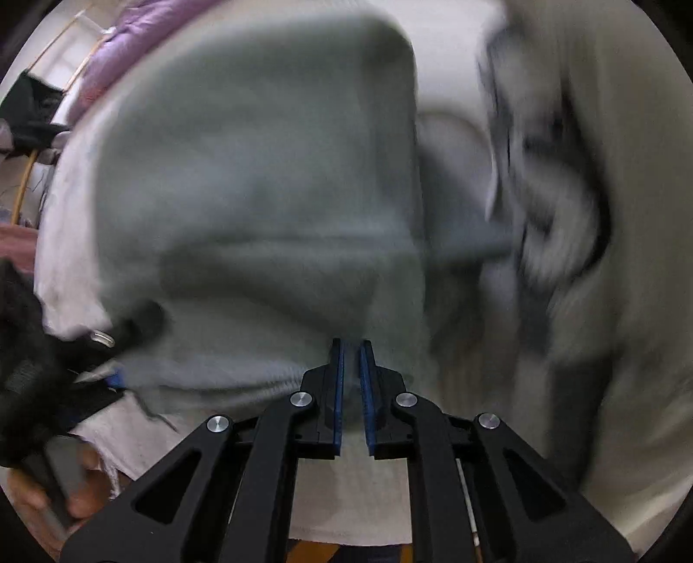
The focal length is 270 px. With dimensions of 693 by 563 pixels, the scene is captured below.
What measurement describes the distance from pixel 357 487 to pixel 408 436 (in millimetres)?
174

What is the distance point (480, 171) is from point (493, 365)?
14.0 cm

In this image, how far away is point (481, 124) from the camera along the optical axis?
0.175 m

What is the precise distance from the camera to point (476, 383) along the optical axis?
162 mm

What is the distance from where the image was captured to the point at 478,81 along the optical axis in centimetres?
18.3

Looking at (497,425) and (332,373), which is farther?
(332,373)

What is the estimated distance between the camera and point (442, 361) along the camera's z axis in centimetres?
17.0

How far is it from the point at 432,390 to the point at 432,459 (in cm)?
12.9

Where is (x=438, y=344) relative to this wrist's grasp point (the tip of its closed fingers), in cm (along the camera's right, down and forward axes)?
(6.1, 0.7, 4.1)

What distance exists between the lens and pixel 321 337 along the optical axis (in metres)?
0.136

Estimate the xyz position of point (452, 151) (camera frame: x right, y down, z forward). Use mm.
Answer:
(82, -100, 176)

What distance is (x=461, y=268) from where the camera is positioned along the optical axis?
0.541 ft

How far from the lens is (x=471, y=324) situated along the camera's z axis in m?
0.166

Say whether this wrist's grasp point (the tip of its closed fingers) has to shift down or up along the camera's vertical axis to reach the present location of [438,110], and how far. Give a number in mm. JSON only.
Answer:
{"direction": "up", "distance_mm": 185}

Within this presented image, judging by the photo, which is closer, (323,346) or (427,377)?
(323,346)

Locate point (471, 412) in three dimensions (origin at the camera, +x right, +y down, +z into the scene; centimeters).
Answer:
(9.0, 9.4, 16.0)

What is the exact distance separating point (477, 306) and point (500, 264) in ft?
0.109

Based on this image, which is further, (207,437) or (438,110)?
(438,110)

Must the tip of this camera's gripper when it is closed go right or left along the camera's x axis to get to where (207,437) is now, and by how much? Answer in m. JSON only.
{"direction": "left", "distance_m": 0.040}

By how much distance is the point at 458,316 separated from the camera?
167 mm

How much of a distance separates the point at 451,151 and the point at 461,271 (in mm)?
94

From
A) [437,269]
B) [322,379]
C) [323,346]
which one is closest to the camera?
[322,379]

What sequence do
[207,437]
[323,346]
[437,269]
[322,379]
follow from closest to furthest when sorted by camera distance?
1. [207,437]
2. [322,379]
3. [323,346]
4. [437,269]

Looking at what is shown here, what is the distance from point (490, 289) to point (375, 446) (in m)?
0.137

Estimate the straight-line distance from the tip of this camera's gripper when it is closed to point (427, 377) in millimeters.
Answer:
75

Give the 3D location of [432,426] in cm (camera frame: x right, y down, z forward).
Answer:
(2.4, 4.1, 6.4)

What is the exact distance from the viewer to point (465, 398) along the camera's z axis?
0.164 m
